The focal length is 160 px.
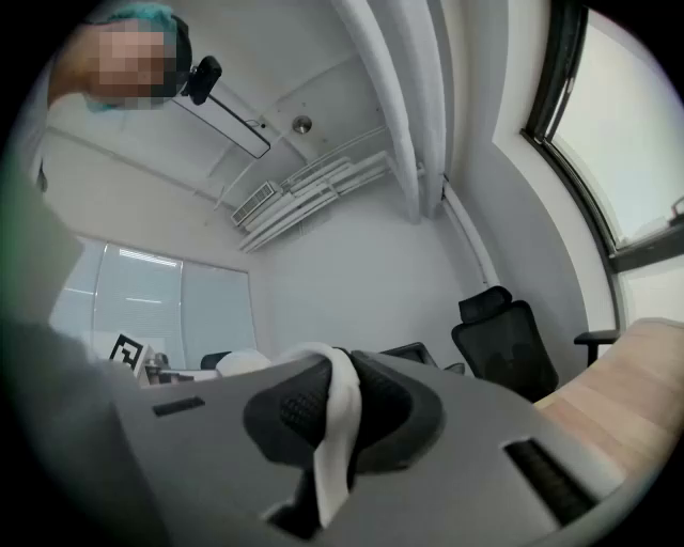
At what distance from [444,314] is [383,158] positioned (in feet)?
6.321

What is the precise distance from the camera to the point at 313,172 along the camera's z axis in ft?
6.867

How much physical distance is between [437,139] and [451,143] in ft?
0.991

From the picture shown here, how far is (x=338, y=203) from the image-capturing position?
246.2cm

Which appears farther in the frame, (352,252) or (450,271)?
(352,252)

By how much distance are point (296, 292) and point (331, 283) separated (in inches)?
26.21

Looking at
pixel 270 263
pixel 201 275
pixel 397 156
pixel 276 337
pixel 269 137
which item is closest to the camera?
pixel 397 156

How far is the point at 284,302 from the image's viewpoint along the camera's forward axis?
8.436ft

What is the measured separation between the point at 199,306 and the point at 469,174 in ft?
11.419

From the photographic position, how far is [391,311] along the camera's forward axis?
182.5cm

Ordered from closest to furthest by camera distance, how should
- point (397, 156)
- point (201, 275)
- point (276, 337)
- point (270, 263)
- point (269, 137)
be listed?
point (397, 156), point (269, 137), point (201, 275), point (276, 337), point (270, 263)

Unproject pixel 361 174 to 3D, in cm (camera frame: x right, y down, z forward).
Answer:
(19.9, -127.9, 191.5)

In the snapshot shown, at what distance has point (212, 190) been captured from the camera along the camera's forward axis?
6.806 feet

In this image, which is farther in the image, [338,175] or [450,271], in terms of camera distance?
[338,175]

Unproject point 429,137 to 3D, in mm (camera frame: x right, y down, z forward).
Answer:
(533, -873, 790)

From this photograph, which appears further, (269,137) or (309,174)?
(309,174)

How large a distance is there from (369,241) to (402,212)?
1.948 ft

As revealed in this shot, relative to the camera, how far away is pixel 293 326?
7.917ft

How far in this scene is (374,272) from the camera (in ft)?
6.567

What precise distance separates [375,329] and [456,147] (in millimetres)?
1979

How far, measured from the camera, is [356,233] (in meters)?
2.218

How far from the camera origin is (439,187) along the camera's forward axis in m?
1.222

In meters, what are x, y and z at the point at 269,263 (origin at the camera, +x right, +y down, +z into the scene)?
(-1.478, -0.170, 2.923)
